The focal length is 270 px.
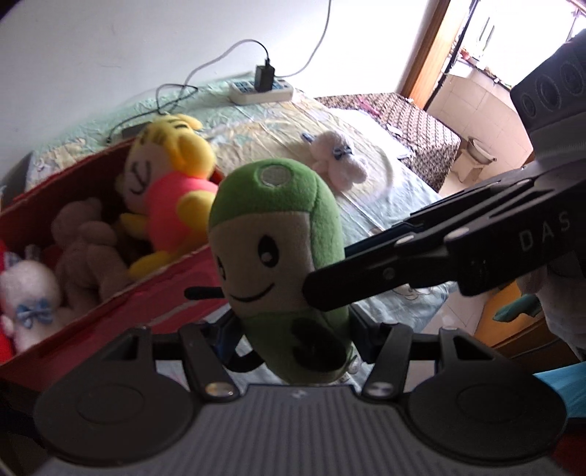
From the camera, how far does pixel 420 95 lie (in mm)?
1427

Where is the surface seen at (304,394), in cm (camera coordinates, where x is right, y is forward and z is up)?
(0.1, 5.9, -3.8)

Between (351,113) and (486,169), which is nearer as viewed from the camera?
(351,113)

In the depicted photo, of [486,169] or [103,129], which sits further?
[486,169]

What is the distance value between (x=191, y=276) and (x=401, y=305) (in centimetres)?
27.9

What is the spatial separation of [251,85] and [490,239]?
723 millimetres

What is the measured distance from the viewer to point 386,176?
54.5 cm

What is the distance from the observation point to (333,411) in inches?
2.08

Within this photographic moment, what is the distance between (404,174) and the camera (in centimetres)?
56.5

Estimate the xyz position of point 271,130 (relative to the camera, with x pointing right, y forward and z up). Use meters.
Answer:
(-0.066, 0.566, 0.244)

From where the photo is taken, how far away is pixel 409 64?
122.5cm

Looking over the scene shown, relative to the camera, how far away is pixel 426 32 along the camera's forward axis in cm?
105.7

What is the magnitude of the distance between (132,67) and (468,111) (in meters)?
2.799

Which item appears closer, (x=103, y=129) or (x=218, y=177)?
(x=218, y=177)

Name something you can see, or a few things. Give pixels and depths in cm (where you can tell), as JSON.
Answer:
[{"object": "white power strip", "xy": [262, 92], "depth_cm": 61.4}, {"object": "green plush toy", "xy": [278, 264], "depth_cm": 10.5}, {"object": "brown plush bear", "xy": [88, 245], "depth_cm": 21.4}, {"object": "blue bow", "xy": [34, 313]}, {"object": "open red box", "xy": [154, 293], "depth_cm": 19.1}, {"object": "bed", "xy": [396, 205], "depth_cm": 49.0}]

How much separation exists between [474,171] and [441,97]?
0.858 metres

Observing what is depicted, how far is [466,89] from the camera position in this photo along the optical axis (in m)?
1.988

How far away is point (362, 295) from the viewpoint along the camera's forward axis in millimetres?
96
